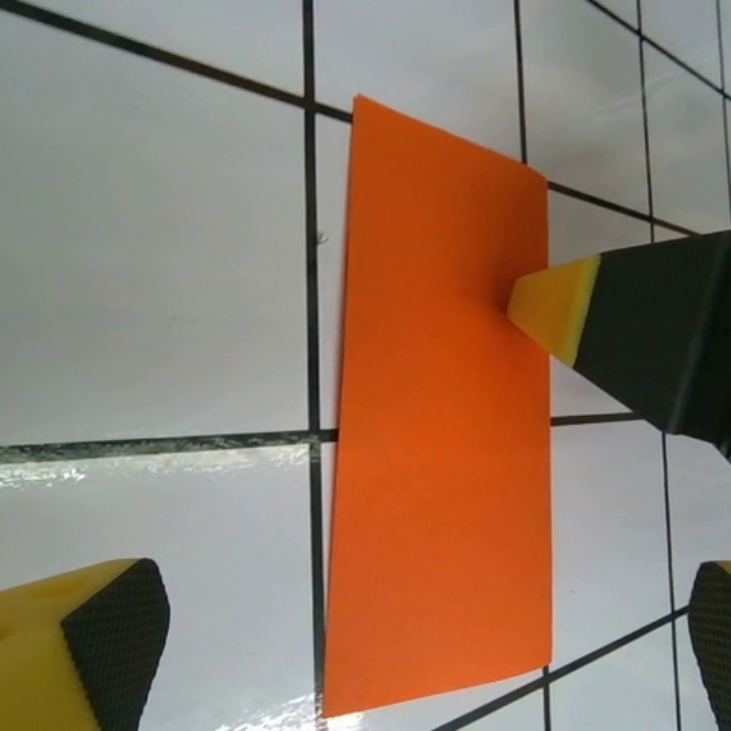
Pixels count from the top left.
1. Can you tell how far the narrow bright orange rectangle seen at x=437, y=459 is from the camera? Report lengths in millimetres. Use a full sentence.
The camera is separated from the narrow bright orange rectangle seen at x=437, y=459 by 205 mm.
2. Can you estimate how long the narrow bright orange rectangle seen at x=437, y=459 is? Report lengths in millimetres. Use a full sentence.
The actual length of the narrow bright orange rectangle seen at x=437, y=459 is close to 194 mm.
